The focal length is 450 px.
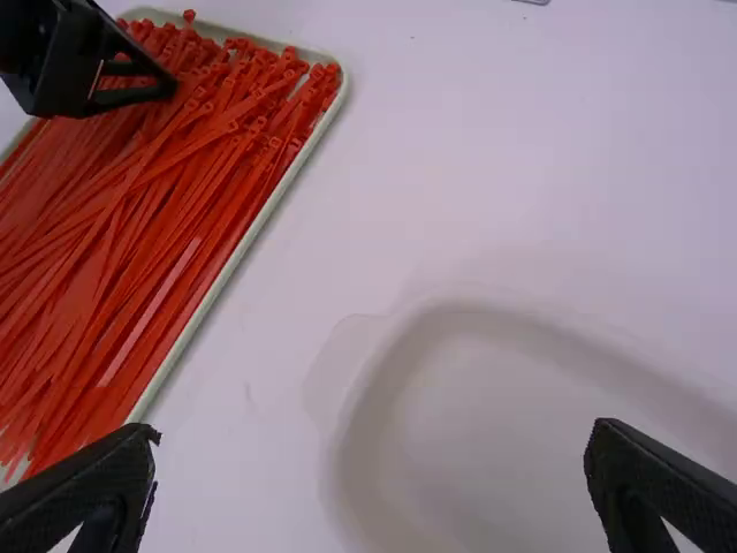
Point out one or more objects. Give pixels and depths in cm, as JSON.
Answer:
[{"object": "bowl", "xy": [518, 403], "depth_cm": 24.0}, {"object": "tray", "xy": [223, 277], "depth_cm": 29.9}]

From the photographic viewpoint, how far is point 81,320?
302mm

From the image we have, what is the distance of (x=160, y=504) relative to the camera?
0.264m

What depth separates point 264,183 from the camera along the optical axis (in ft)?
1.035

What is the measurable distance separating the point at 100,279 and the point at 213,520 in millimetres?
177

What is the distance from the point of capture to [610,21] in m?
0.321

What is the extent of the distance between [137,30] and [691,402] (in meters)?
0.509

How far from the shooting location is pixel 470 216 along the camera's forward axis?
289 mm

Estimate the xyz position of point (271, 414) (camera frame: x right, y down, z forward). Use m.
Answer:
(-0.059, 0.079, 0.270)

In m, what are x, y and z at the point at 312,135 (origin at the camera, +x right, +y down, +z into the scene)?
(-0.041, -0.104, 0.321)

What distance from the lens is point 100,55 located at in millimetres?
273

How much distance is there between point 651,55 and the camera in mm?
304

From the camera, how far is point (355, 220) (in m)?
0.305

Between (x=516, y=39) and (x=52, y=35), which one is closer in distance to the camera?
(x=52, y=35)

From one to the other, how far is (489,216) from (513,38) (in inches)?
5.91

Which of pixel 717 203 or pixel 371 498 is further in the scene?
pixel 717 203

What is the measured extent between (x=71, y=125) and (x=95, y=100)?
105 millimetres

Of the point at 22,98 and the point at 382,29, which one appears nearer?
the point at 22,98
